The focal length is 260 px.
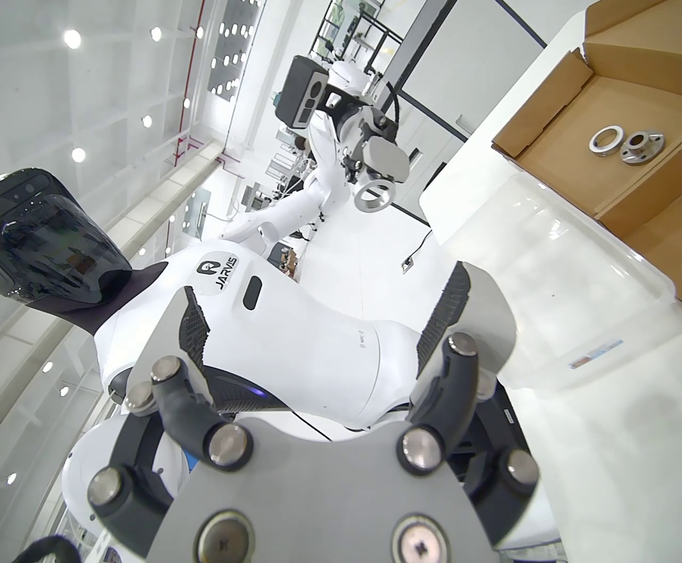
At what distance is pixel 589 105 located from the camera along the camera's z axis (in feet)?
1.37

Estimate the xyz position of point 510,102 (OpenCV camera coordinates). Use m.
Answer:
(0.483, -0.451, 0.627)

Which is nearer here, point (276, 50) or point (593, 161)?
point (593, 161)

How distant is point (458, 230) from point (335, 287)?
8.463 ft

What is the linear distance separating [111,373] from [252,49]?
206.19 inches

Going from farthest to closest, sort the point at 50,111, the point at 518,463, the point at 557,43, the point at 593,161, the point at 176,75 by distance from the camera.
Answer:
the point at 176,75
the point at 50,111
the point at 557,43
the point at 593,161
the point at 518,463

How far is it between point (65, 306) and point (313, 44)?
5.06 metres

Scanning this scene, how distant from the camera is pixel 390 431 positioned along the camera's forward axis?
0.198 feet

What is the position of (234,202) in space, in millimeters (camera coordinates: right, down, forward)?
(-1868, -1414, 5100)

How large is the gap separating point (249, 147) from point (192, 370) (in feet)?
17.47

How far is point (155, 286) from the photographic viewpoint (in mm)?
387

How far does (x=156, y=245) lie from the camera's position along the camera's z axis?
487.8 centimetres

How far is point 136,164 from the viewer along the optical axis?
3971 millimetres

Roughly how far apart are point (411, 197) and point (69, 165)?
4.21 meters

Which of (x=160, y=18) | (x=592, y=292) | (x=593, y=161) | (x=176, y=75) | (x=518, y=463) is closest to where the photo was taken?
(x=518, y=463)

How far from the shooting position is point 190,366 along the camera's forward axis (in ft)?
0.27

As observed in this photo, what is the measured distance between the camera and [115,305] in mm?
398

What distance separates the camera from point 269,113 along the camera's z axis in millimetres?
4338

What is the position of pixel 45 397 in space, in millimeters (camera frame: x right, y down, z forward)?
(-3833, 1693, 3241)

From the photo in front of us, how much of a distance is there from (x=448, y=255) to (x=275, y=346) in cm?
48.5

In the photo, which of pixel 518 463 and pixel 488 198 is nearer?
pixel 518 463

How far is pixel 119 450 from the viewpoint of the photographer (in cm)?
6.3

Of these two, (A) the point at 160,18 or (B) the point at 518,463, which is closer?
(B) the point at 518,463
